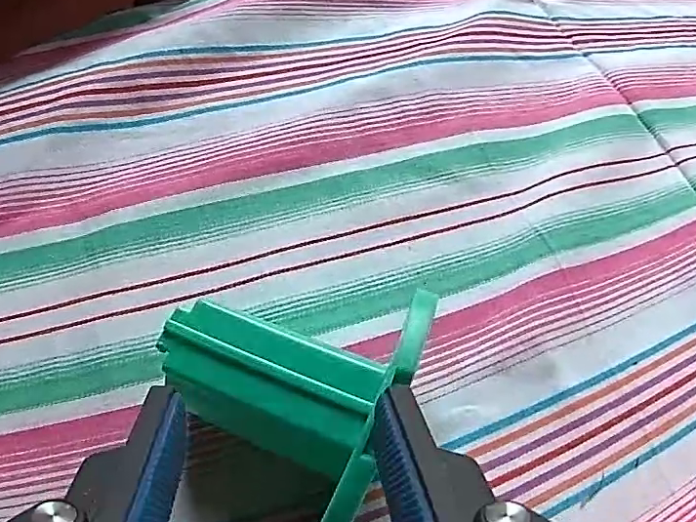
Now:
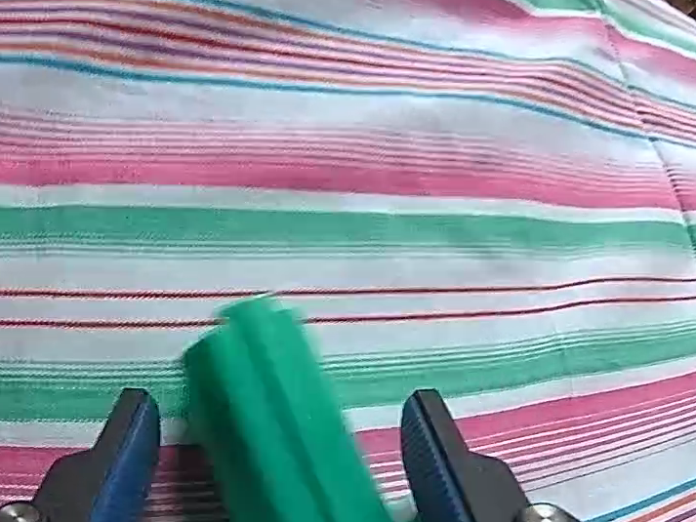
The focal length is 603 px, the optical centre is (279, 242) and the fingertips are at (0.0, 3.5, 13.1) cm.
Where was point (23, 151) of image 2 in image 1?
[63, 199]
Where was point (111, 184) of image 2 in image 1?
[138, 204]
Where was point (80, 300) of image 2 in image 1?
[134, 291]
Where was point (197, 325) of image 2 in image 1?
[230, 288]
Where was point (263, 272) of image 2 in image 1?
[272, 237]
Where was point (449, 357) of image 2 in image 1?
[442, 264]
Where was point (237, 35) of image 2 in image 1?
[207, 72]
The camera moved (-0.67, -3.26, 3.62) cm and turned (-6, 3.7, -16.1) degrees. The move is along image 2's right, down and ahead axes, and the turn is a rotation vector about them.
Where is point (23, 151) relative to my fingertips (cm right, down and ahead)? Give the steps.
Match in image 1: (63, 199)
Lens distortion: significant, but it mostly cancels in the depth
With the camera's turn undone = (63, 199) rotated by (6, -3.7, 16.1) degrees = (45, 67)
Disparity in y = 67 − 151 = -84 px
Pixels from centre = 67 − 242 = -175 px
Depth = (focal length × move down − pixels from centre × move ahead) / disparity = (603 × (-3.26) − (-175) × 3.62) / (-84) = (-1965.78 − (-633.5)) / (-84) = -1332.28 / (-84) = 15.9 cm
Right of the camera ≈ -7.3 cm
Down from the camera ≈ -2.6 cm
From the fingertips = (right, down, depth) − fingertips = (-7.3, -2.6, 15.9) − (0.0, 3.5, 13.1) = (-7.3, -6.1, 2.8) cm
Between the fingers? no
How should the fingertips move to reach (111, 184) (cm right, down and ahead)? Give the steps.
Match in image 1: (138, 204)
Lens distortion: small
With the camera's turn undone = (138, 204) rotated by (6, -3.7, 16.1) degrees = (120, 95)
Disparity in y = 95 − 184 = -89 px
Pixels from centre = 95 − 242 = -147 px
Depth = (focal length × move down − pixels from centre × move ahead) / disparity = (603 × (-3.26) − (-147) × 3.62) / (-89) = (-1965.78 − (-532.14)) / (-89) = -1433.64 / (-89) = 16.1 cm
Right of the camera = (x − centre x) × depth / focal length = (111 − 279) × 16.1 / 603 = -4.5 cm
Down from the camera = (y − centre y) × depth / focal length = (184 − 242) × 16.1 / 603 = -1.5 cm
From the fingertips = (right, down, depth) − fingertips = (-4.5, -1.5, 16.1) − (0.0, 3.5, 13.1) = (-4.5, -5.0, 3.0) cm
Between the fingers? no
